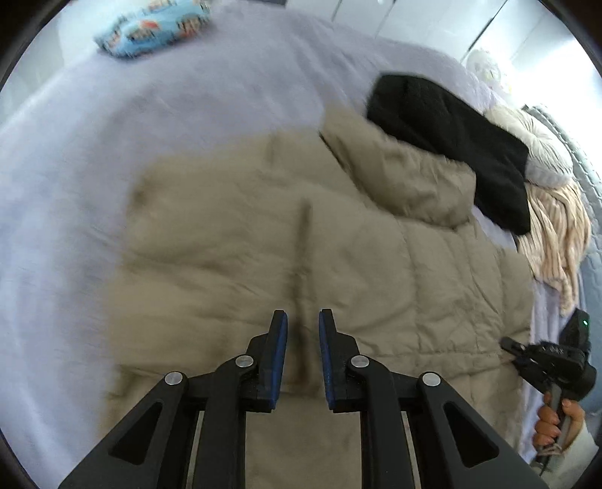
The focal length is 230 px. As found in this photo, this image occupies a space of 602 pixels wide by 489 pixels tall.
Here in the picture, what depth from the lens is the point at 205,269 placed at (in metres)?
0.139

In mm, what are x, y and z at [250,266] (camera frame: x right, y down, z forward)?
(-33, 5, 148)

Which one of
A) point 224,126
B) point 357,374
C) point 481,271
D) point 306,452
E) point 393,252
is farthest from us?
point 224,126

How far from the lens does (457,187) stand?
248 millimetres

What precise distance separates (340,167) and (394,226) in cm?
8.2

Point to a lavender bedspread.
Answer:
[94, 150]

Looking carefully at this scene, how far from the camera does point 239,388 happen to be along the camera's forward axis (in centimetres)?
6.4

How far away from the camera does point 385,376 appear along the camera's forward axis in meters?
0.065

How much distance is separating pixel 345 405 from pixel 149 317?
0.116 m

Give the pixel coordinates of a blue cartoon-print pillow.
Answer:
(150, 26)

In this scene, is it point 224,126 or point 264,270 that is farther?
point 224,126

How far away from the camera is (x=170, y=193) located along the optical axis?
0.490ft

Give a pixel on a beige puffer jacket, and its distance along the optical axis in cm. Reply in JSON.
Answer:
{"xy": [263, 233], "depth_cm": 15.7}

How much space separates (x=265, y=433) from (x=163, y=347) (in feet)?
0.283

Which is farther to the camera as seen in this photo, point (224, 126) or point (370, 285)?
point (224, 126)

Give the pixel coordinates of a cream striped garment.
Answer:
(556, 233)

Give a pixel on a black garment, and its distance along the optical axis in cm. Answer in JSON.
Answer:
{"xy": [451, 143], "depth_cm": 33.4}

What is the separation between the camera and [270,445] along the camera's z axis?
119 mm

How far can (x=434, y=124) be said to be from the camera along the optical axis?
322 mm

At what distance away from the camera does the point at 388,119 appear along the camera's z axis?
330 millimetres

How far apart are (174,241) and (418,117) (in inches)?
16.50

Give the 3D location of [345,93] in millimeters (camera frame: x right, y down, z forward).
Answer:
(83, -316, 361)
